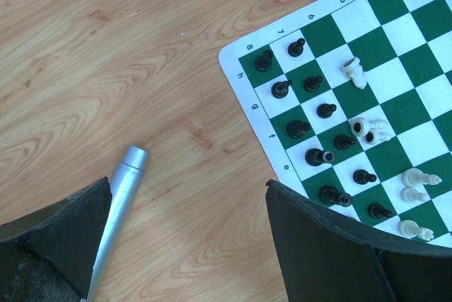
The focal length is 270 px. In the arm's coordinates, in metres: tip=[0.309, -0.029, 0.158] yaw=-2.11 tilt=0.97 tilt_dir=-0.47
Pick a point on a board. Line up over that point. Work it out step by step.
Board: at (393, 33)
Where the gripper would land: (202, 179)
Gap right in the picture ≈ 0.204 m
Gap up in the picture ≈ 0.158 m
Picture right, in the arm's axes = (cos(yaw), sin(yaw)) = (cos(-2.11), sin(-2.11)) = (-0.513, -0.858)
Picture up, in the arm's axes = (-sin(yaw), cos(yaw)) = (0.858, -0.513)
Move = gap right * picture right + gap up * picture up = 0.204 * (-0.513, -0.858) + 0.158 * (0.858, -0.513) = (0.031, -0.256) m
Goal = tip + move = (0.309, -0.029) + (0.031, -0.256) = (0.340, -0.285) m
Length of the move = sqrt(0.031^2 + (-0.256)^2) = 0.258 m
Lined up before moving (within 0.02 m)? 0.258 >= 0.02, so no
